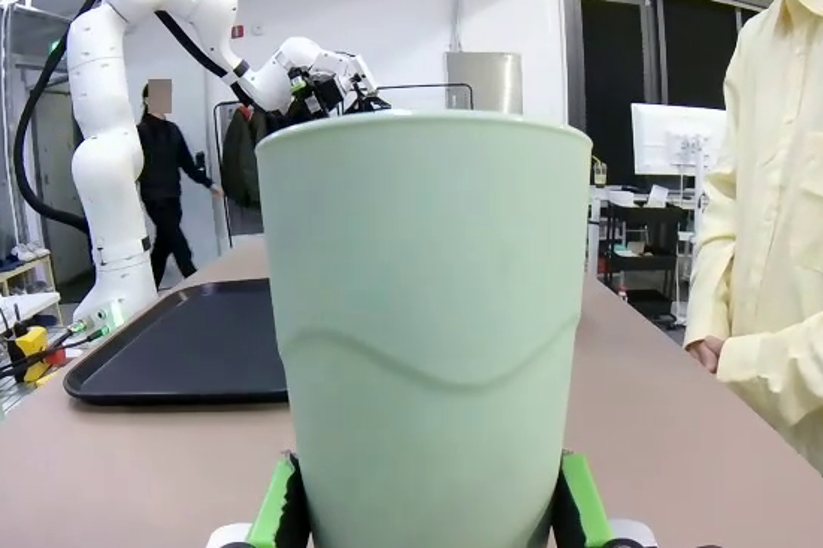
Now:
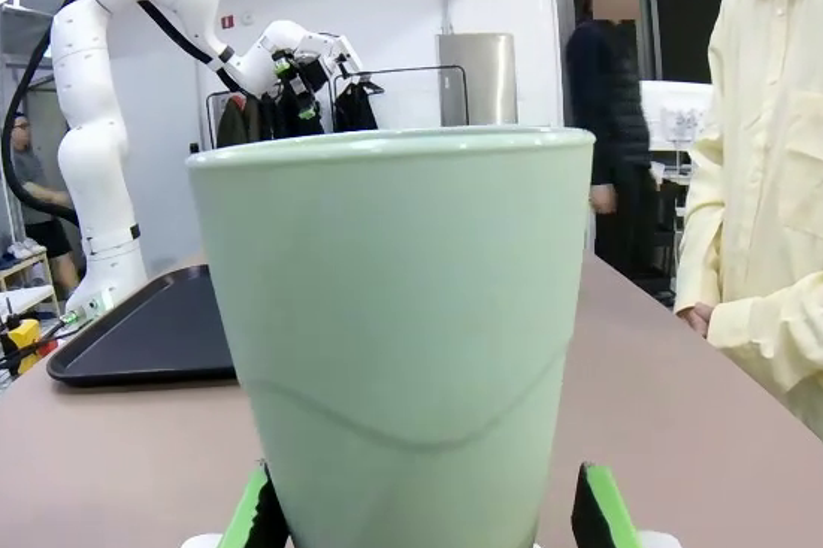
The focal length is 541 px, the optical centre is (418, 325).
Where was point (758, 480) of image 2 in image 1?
[772, 518]
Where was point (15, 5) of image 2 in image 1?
[27, 5]
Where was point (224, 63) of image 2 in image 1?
[239, 77]
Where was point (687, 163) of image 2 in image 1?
[691, 187]
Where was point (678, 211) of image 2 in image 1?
[681, 235]
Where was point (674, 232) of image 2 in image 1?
[676, 256]
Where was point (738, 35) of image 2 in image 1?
[755, 71]
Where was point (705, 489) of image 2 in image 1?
[723, 526]
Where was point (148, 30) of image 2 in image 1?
[162, 39]
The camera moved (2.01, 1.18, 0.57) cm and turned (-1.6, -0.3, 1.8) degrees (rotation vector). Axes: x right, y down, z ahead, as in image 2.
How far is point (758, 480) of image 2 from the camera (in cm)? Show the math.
In image 1: (772, 518)
Lens distortion: too large to triangulate
Depth by eye: about 21.7 cm
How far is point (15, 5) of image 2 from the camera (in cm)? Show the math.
In image 1: (27, 5)
Lens distortion: too large to triangulate
Depth by eye: about 247.1 cm
